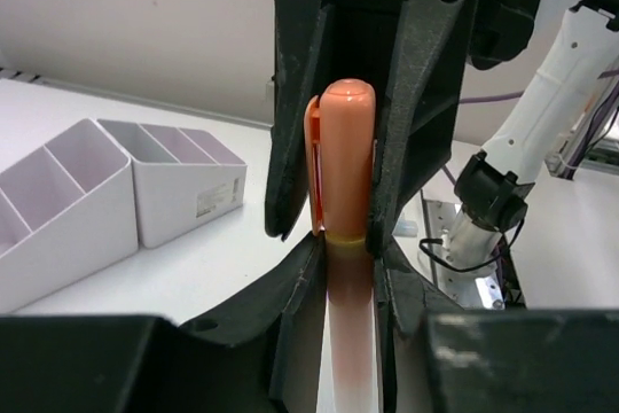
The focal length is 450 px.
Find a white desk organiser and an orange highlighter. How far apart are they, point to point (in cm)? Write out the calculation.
White desk organiser: pixel (67, 218), depth ≈ 41.8 cm
Orange highlighter: pixel (338, 116), depth ≈ 11.1 cm
Gap across the image ≈ 27.9 cm
Depth gap = 41.8 - 11.1 = 30.7 cm
Total distance = sqrt(gap across the image^2 + depth gap^2) = sqrt(27.9^2 + 30.7^2) = 41.5 cm
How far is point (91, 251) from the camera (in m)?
0.463
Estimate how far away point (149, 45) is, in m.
0.763
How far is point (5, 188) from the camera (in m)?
0.440
